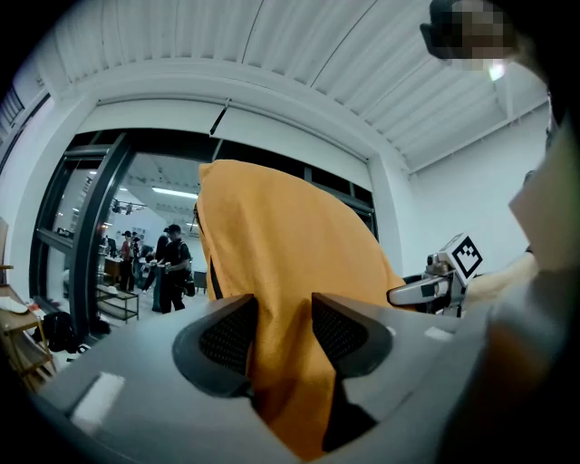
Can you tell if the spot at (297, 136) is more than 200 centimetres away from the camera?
no
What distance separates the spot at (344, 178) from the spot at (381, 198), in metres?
Somewhere around 0.542 metres.
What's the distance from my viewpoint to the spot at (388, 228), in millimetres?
The depth is 1283 millimetres.
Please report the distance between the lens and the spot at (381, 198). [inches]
55.1 inches or so.
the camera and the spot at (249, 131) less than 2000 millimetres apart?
yes
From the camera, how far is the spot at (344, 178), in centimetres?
The depth is 128.1 centimetres.
